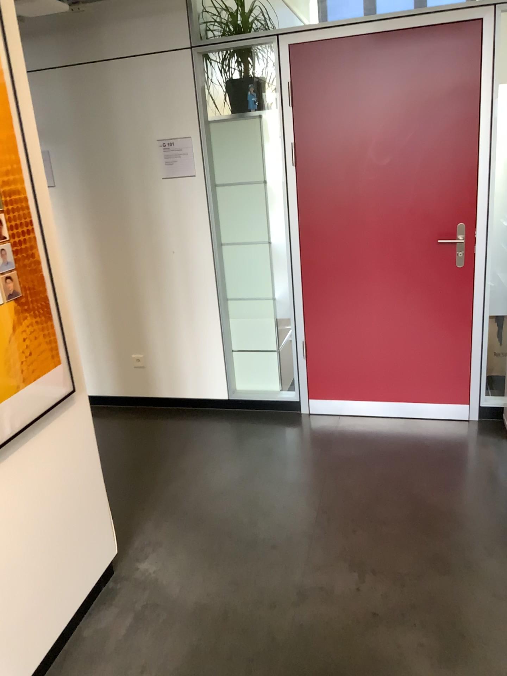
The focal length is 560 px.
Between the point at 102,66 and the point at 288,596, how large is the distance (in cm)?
289

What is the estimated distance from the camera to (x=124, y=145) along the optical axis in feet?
10.9

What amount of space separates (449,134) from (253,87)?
47.5 inches

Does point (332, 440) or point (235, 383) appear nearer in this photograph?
point (332, 440)

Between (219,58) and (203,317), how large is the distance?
1.55 meters

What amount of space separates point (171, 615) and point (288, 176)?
7.32 ft

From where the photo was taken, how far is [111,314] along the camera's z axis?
3721 millimetres

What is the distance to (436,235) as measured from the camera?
9.98 ft

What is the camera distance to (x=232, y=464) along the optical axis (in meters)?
3.04

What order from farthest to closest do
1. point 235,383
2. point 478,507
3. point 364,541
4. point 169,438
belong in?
point 235,383
point 169,438
point 478,507
point 364,541

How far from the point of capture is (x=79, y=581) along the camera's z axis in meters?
2.03

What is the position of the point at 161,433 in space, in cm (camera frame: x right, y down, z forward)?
(-56, 63, 346)

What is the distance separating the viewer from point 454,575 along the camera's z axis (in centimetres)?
214

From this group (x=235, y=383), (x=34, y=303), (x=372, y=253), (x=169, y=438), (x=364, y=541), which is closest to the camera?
(x=34, y=303)

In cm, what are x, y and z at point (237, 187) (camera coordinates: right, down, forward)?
(-9, -85, 334)

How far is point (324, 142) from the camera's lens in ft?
9.94

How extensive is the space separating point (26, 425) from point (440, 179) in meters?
2.33

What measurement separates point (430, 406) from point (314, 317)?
2.87 ft

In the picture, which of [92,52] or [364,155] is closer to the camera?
[364,155]

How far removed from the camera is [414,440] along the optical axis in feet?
10.2

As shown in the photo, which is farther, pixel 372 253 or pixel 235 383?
pixel 235 383

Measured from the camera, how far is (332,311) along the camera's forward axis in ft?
10.9

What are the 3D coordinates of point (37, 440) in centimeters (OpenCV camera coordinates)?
(-69, 35, 180)
